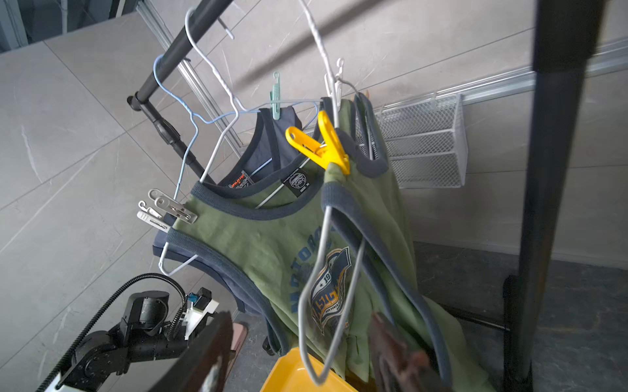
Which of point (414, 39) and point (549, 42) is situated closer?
point (549, 42)

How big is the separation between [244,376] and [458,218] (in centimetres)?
76.0

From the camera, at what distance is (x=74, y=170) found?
587mm

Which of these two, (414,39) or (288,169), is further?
(414,39)

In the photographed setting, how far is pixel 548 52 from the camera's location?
12.4 cm

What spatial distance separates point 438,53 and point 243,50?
48.4 centimetres

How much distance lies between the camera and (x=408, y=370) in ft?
0.231

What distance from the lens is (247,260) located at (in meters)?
0.320

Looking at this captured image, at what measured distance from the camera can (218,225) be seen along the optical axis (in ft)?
0.941

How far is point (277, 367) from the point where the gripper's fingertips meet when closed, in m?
0.592

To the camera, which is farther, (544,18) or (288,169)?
(288,169)

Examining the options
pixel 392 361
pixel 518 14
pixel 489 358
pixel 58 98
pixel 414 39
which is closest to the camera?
pixel 392 361

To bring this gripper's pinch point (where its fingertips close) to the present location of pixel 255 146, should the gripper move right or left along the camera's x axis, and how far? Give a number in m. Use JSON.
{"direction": "left", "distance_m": 0.092}

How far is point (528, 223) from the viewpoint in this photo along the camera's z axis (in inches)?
7.85

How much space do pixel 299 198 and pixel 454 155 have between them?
11.42 inches

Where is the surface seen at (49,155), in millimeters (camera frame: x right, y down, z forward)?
(-641, -98, 554)

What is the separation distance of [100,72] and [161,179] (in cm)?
31.6

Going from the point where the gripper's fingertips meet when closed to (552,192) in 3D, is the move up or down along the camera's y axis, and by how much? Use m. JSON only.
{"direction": "up", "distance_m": 0.054}

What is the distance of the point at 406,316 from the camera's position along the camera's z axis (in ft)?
0.744

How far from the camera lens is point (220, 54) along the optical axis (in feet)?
2.181

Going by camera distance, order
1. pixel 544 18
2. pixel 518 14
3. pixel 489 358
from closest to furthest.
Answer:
1. pixel 544 18
2. pixel 518 14
3. pixel 489 358

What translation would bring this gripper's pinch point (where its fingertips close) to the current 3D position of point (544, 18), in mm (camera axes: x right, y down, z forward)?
(129, -140, 23)

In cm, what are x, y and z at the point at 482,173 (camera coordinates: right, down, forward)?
(41.5, -4.9, 50.4)

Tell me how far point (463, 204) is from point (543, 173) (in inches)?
18.76

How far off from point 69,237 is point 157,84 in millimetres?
519

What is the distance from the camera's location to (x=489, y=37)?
35.8 centimetres

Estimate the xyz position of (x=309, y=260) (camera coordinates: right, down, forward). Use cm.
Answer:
(1.2, 10.9, 39.8)
